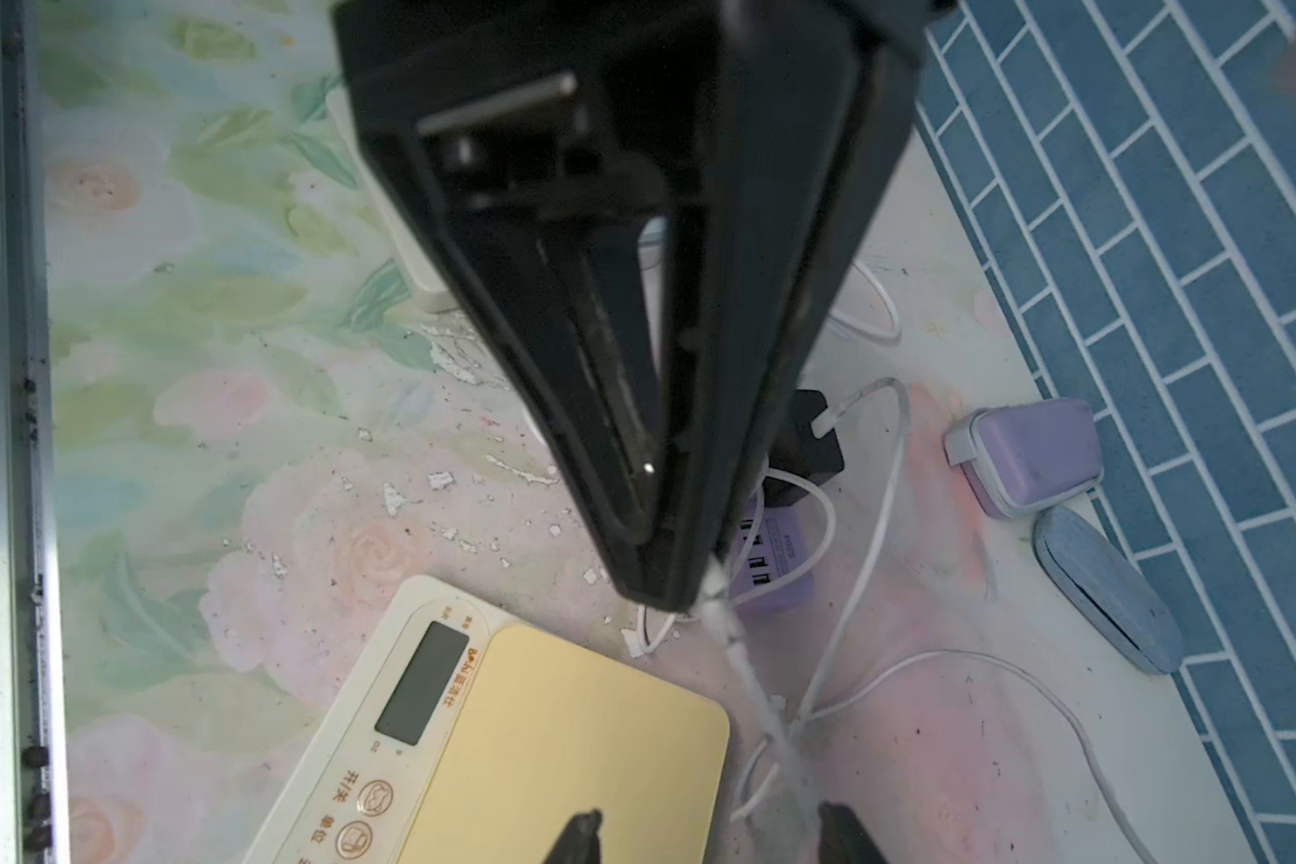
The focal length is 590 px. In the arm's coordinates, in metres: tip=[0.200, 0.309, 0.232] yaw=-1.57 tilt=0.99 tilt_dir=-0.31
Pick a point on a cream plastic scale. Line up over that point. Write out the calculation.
Cream plastic scale: pixel (487, 731)
Going straight down, the gripper lands at: (509, 814)
Offset right in the picture ≈ -0.013 m
Offset up in the picture ≈ 0.030 m
Picture right, in the arm's axes = (cos(yaw), sin(yaw)) = (cos(-1.57), sin(-1.57)) = (0.001, -1.000)
Picture up, in the arm's axes = (-sin(yaw), cos(yaw)) = (1.000, 0.001)
Move = offset right × picture right + offset up × picture up = -0.013 × (0.001, -1.000) + 0.030 × (1.000, 0.001) = (0.030, 0.013) m
New position = tip + move = (0.200, 0.309) + (0.030, 0.013) = (0.230, 0.322) m
Distance to move = √(0.030² + 0.013²) = 0.033 m
Lined up before the move (within 0.02 m)? 0.033 ≥ 0.02, so no
